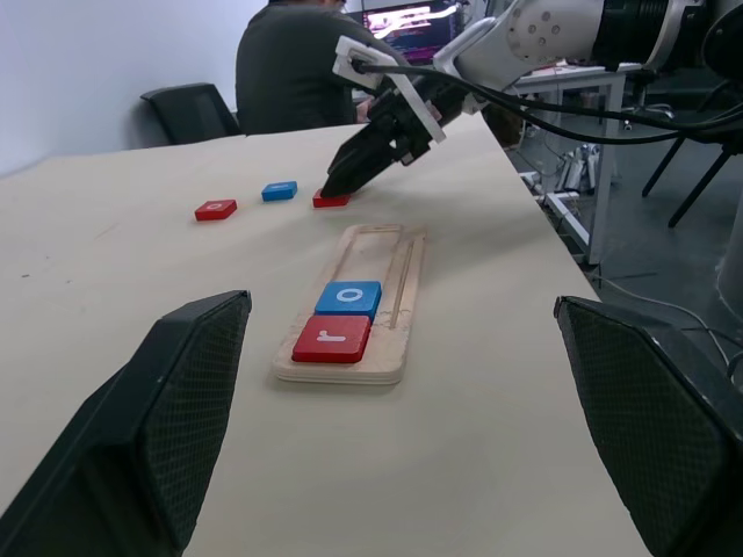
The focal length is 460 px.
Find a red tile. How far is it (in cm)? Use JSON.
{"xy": [331, 339], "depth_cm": 20.1}
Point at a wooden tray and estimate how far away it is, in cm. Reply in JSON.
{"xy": [386, 254], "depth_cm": 29.1}
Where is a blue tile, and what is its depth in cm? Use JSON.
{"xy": [344, 298], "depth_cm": 23.1}
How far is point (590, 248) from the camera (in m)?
1.486
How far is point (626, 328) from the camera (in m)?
0.075
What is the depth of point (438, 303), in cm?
23.4
